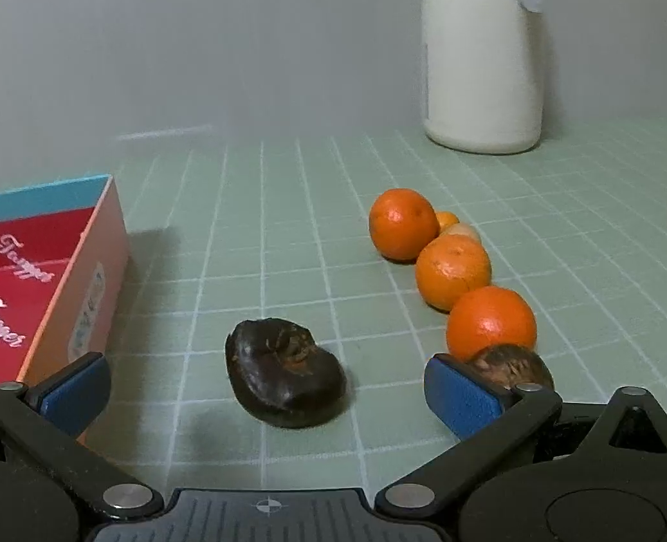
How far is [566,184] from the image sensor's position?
39.8cm

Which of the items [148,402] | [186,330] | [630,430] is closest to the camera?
[630,430]

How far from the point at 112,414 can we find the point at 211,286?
11.1 cm

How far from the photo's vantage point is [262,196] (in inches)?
15.70

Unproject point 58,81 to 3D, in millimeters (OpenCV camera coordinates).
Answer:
(-338, -235, 495)

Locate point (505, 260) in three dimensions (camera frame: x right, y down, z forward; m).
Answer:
(0.111, -0.006, 0.297)

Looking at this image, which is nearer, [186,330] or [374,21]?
[186,330]

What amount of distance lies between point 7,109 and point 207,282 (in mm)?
458

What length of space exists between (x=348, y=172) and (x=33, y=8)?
1.451 ft

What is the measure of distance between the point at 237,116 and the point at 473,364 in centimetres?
46.4

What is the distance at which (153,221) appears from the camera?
371 mm

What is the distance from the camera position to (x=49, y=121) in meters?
0.519

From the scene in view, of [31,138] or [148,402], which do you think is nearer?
[148,402]

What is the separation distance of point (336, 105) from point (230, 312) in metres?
0.368

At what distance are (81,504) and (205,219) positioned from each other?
324 mm

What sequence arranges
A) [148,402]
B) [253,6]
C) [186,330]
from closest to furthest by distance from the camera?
[148,402]
[186,330]
[253,6]

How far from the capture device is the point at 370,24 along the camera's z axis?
0.509 meters

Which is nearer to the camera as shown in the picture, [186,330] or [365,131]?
[186,330]

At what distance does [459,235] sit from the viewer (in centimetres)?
25.3

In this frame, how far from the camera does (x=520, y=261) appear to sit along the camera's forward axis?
0.296 meters

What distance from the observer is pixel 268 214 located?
0.371 meters

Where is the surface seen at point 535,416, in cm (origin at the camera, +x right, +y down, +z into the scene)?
(4.1, 2.9, 8.8)

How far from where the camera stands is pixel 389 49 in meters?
0.526
